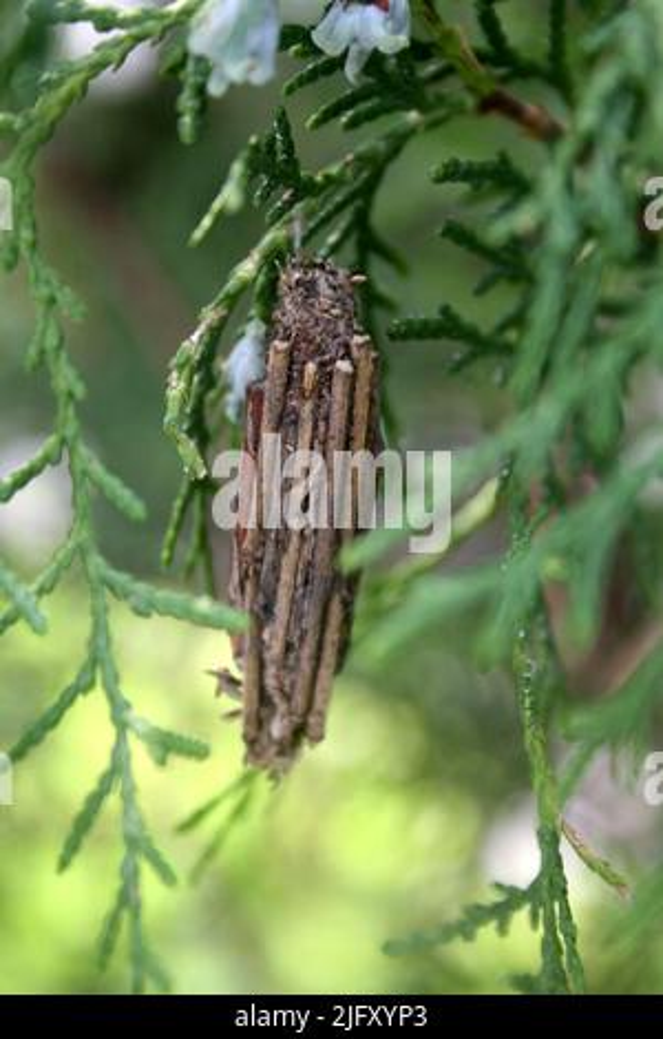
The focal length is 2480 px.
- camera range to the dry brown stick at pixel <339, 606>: 0.205 meters.
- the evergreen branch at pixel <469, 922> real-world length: 0.013 meters.
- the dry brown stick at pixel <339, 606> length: 0.032 meters.
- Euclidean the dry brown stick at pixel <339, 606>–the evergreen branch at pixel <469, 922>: 0.028 meters.
